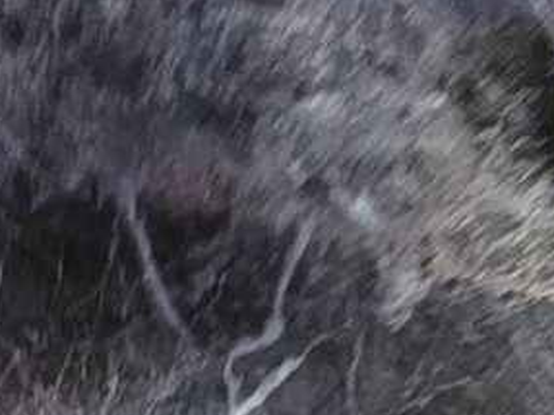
Operator: Relative to the camera, is the surface at (57, 156) nearer than the surface at (481, 355)?
Robot: yes
Operator: How far into the scene is the surface at (175, 169), counting from the camera (centimeters)? A rough figure will do.
Robot: 15
Operator: If you stretched a string from the surface at (57, 156) straight to the surface at (10, 334), how long would it be (centimeters)? A rough figure will do.
Robot: 4
Operator: Depth to the surface at (88, 2), please. Use centimeters. A rough figure will do.
Robot: 15
Operator: 7 cm: is the surface at (10, 334) farther than that from the camera?
Robot: yes
